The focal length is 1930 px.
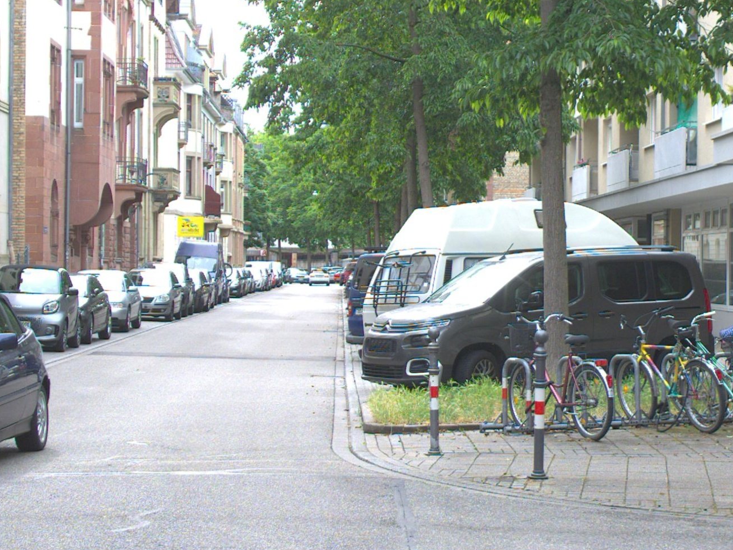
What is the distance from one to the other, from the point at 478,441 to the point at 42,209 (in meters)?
38.6

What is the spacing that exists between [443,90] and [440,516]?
31452 millimetres

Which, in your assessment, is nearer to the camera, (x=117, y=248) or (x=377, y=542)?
(x=377, y=542)

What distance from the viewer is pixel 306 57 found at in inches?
1623

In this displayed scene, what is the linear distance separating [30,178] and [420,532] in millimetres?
44059

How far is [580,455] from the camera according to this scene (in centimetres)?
1542

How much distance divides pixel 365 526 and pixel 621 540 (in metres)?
1.45

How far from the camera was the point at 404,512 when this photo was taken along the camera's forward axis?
37.8ft

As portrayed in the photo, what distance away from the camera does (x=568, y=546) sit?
33.8 feet

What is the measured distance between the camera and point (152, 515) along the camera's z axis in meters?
11.3

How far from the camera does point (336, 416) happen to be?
20.1 m

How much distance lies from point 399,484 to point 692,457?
119 inches

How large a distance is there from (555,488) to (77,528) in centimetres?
383

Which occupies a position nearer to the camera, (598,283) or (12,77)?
(598,283)

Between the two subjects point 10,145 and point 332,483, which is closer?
point 332,483

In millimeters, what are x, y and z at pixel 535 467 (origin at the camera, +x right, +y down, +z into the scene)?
(1269, 1440, 14497)

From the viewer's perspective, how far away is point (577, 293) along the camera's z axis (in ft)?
67.6

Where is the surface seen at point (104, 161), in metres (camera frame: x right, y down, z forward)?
(-7.79, -3.35, 57.70)

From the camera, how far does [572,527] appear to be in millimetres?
11131

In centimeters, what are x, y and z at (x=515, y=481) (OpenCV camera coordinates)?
(105, 144, 1358)

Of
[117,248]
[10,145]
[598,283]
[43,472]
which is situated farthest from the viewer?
[117,248]

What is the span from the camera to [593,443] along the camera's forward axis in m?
16.3

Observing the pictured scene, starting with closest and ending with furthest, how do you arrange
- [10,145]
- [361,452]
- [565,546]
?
[565,546], [361,452], [10,145]
